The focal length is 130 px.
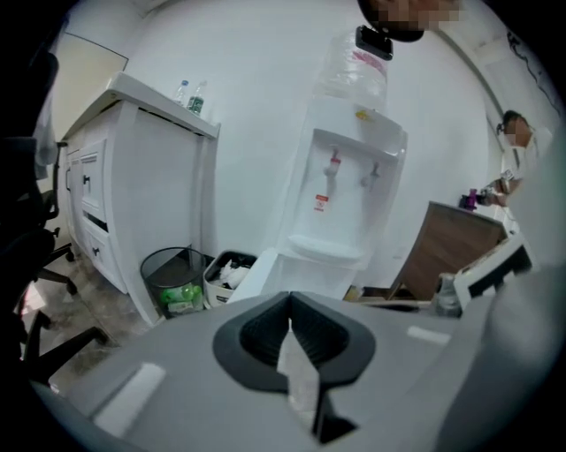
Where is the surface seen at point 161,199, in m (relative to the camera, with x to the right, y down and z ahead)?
(-0.457, -0.097, 0.386)

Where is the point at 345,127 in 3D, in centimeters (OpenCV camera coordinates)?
(14.4, -23.6, 25.9)

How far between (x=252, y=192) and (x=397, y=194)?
2.396ft

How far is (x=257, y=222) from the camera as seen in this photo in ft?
2.027

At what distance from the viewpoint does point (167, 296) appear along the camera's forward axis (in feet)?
1.193

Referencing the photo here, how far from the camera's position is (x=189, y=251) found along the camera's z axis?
62.1cm

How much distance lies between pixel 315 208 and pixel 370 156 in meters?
0.210

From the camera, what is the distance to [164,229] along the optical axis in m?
0.433

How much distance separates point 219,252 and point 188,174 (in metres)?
0.425

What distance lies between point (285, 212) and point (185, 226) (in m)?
0.537

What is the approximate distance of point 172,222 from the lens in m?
0.469

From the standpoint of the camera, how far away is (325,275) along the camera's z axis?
0.431 meters

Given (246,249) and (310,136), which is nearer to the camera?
(310,136)

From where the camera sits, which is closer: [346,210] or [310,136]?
[310,136]

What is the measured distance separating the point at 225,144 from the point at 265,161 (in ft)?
0.676

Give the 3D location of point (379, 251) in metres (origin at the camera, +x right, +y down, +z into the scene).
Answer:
(0.548, 0.145, 0.669)

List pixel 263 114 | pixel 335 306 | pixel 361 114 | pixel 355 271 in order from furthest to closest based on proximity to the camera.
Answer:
pixel 263 114
pixel 355 271
pixel 361 114
pixel 335 306

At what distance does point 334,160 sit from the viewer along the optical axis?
271 millimetres

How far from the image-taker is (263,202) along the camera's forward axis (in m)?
0.589

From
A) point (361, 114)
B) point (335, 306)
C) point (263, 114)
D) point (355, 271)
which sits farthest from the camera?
point (263, 114)

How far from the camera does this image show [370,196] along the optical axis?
1.094 feet

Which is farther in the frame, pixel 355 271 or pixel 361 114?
pixel 355 271

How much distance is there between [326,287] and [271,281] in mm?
239
